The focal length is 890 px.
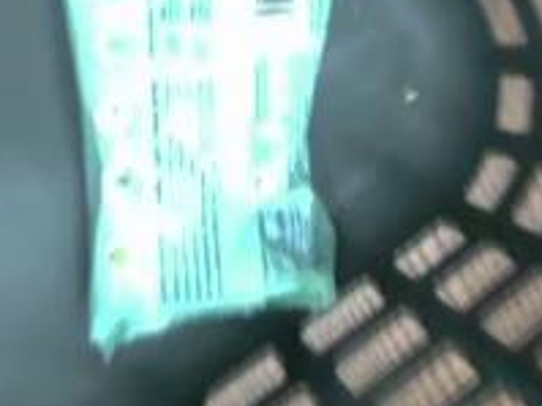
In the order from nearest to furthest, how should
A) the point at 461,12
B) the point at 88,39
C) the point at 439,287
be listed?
1. the point at 88,39
2. the point at 439,287
3. the point at 461,12

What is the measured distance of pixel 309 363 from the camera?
25.9cm

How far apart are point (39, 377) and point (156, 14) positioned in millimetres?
114

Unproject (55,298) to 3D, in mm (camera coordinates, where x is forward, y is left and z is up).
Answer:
(263, 64, -28)

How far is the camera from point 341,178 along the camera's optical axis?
0.28m

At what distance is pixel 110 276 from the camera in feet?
0.81

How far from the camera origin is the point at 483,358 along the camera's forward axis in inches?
9.01

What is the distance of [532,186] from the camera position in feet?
0.87

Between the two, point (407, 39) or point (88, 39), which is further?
point (407, 39)

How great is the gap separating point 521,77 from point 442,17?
3.1 centimetres

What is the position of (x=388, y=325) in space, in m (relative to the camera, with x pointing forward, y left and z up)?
(0.256, -0.032, -0.034)

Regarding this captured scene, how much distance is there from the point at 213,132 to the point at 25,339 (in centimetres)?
8.5

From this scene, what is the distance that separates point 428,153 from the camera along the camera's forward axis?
29.0 cm

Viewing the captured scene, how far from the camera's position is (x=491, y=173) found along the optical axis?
0.28 meters

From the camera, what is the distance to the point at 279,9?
245 mm

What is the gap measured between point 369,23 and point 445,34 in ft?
0.08

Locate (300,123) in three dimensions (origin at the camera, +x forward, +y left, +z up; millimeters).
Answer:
(257, -8, 23)

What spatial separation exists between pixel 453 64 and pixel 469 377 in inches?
4.17

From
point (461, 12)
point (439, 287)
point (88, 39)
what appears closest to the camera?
point (88, 39)

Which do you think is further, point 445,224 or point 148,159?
point 445,224

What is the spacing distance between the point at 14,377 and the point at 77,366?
1.9cm

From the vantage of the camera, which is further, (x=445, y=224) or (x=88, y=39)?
(x=445, y=224)

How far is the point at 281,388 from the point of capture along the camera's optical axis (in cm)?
25.6
